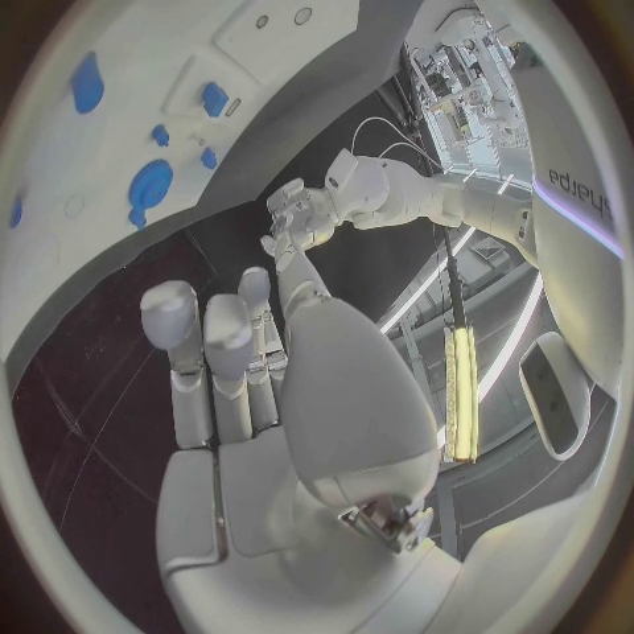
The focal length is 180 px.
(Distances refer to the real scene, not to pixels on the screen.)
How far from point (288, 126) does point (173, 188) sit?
0.945ft

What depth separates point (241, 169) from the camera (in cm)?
35.3

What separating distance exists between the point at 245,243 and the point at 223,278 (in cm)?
18.9

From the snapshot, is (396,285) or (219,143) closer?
(219,143)

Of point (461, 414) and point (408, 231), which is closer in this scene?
point (461, 414)

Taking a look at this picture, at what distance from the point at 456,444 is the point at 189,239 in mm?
1257

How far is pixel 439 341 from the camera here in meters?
2.633

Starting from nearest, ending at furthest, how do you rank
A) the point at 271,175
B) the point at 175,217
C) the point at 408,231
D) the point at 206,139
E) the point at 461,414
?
the point at 206,139, the point at 175,217, the point at 461,414, the point at 271,175, the point at 408,231

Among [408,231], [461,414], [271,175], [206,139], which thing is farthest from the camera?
[408,231]

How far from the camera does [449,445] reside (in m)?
0.392

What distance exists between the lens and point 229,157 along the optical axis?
0.874 ft

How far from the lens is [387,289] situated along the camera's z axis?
1.321m

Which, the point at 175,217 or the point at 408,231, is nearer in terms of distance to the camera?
the point at 175,217

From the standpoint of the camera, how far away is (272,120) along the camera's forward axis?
0.263 meters

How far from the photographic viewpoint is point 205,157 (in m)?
0.198

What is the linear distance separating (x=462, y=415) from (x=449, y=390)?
84 millimetres

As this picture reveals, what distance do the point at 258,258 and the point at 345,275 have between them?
1.925 feet

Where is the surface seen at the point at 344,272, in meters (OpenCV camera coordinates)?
(0.222, -0.238, 1.183)

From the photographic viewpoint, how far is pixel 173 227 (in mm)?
291

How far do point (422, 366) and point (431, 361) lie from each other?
0.614 metres

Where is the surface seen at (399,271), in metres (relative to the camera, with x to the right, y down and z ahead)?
(0.691, -0.283, 1.280)

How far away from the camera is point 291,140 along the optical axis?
1.372ft

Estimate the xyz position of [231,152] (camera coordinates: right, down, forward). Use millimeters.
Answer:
(-148, -245, 259)
